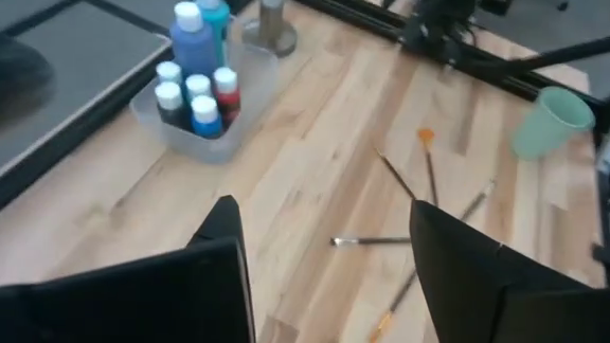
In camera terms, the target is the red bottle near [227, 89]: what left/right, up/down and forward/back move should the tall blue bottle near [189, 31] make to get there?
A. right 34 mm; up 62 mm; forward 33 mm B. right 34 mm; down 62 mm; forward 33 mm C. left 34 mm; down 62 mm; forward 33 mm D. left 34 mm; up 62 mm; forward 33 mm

B

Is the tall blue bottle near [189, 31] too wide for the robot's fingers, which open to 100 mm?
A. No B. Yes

A

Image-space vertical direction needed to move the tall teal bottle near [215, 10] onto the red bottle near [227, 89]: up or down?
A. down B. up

A

